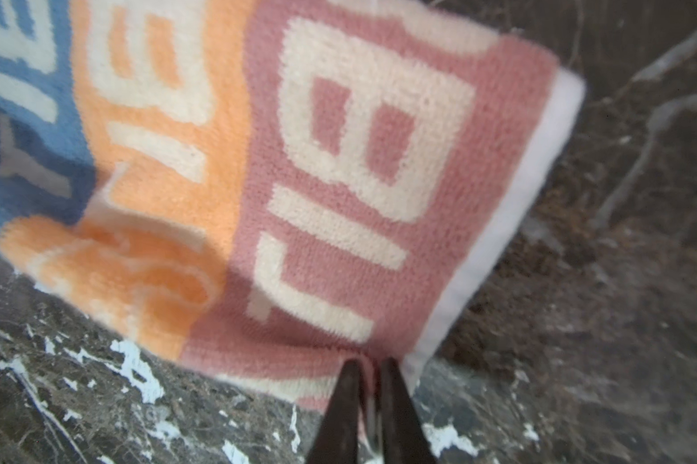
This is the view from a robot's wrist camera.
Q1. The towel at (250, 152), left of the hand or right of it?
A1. left

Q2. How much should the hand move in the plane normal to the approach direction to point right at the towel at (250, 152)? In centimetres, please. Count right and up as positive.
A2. -3.0, 6.3

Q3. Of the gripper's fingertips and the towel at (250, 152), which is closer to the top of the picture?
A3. the towel at (250, 152)

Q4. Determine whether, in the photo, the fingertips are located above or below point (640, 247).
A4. below

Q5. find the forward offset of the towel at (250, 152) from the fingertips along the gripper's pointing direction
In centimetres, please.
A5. 1.6

